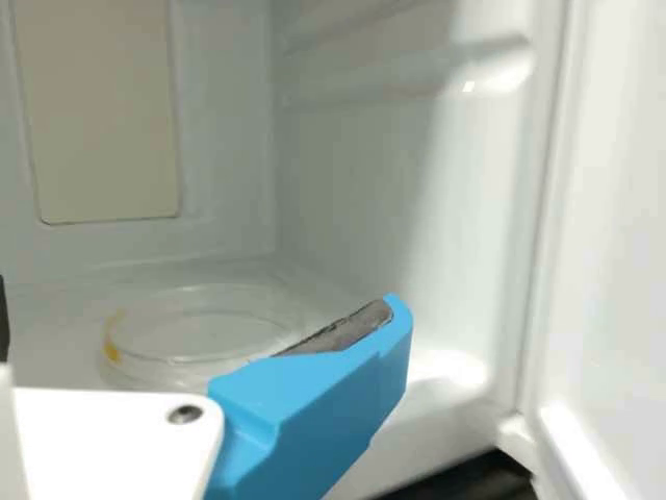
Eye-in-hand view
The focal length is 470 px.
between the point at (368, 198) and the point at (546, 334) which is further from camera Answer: It's the point at (368, 198).
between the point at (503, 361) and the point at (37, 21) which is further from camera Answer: It's the point at (37, 21).
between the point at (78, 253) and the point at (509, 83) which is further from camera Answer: It's the point at (78, 253).
